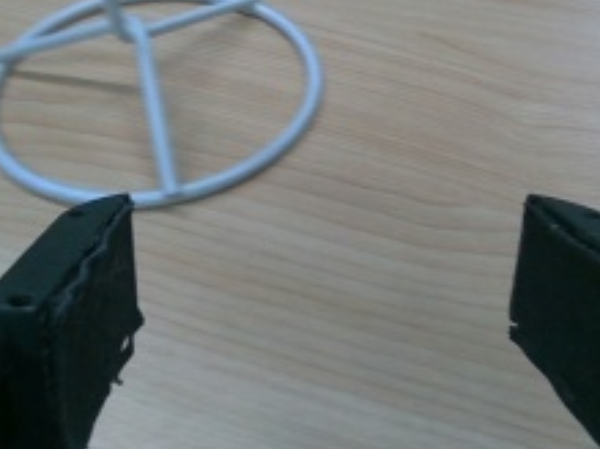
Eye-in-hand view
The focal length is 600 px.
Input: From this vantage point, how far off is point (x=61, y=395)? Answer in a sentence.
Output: Relative to the camera, point (x=61, y=395) sits at a depth of 0.070 m.
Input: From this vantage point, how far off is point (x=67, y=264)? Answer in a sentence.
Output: Relative to the camera, point (x=67, y=264) sits at a depth of 0.077 m.
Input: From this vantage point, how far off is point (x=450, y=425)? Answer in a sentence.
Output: Relative to the camera, point (x=450, y=425) sits at a depth of 0.155 m.
